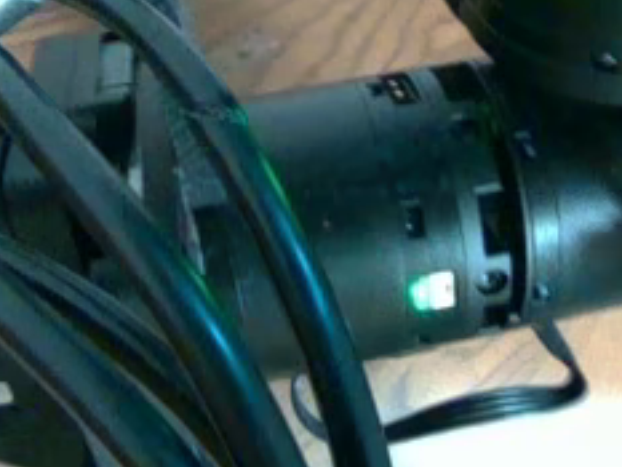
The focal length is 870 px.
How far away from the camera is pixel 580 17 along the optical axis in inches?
4.98

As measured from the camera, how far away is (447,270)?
0.504 feet

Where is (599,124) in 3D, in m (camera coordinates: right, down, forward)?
(0.052, -0.020, 0.154)

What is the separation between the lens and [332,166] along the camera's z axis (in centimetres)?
15.4

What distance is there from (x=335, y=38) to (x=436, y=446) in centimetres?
28.3

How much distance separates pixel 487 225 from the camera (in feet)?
0.504

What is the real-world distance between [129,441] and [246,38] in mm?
461

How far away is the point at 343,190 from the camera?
15.2 cm

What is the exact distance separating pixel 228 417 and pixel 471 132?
10.0 centimetres

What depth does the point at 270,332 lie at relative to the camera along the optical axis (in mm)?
144

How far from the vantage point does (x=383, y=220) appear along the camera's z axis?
15.2cm

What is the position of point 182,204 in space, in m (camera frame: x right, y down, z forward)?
(-0.020, -0.005, 0.143)

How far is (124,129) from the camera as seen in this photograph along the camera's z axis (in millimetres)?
157

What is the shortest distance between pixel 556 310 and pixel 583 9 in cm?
6.1

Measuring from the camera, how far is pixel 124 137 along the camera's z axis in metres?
0.156

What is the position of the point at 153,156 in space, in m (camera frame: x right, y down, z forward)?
(-0.026, -0.013, 0.151)
